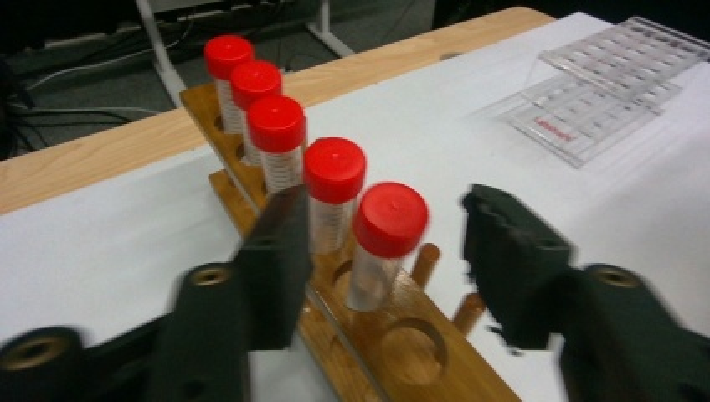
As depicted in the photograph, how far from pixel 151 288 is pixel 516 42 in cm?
50.2

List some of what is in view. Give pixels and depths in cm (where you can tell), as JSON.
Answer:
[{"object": "tray", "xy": [600, 92]}, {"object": "rack", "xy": [394, 352], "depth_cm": 12.4}]

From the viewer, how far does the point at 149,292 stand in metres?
0.224

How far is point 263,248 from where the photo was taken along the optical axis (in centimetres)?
7.3

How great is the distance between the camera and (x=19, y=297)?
21.9 centimetres

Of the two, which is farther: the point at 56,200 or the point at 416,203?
the point at 56,200

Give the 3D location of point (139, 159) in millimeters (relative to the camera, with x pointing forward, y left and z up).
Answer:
(330, 196, 38)

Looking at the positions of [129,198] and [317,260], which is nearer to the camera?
[317,260]

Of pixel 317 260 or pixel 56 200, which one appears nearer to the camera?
pixel 317 260

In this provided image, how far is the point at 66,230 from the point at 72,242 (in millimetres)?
13

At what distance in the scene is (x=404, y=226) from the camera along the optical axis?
85 millimetres

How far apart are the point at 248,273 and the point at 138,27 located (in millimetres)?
2173

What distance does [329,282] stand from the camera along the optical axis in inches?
5.46

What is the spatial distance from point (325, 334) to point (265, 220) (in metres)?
0.130

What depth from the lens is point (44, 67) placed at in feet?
4.928

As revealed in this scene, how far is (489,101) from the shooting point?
1.260 ft

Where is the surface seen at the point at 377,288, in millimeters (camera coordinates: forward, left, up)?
(121, -8, -29)

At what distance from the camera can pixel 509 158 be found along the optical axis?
0.324 metres
